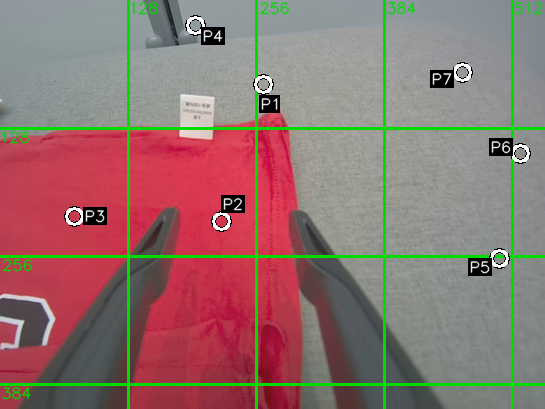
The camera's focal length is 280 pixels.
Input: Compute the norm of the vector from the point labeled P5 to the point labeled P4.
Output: 24.0 inches
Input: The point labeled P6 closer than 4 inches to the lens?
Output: no
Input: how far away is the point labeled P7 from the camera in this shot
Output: 10.5 inches
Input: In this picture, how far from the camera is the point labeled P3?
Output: 6.7 inches
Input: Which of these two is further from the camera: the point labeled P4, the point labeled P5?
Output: the point labeled P4
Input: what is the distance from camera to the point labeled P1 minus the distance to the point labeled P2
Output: 3.1 inches
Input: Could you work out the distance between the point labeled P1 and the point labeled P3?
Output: 7.5 inches
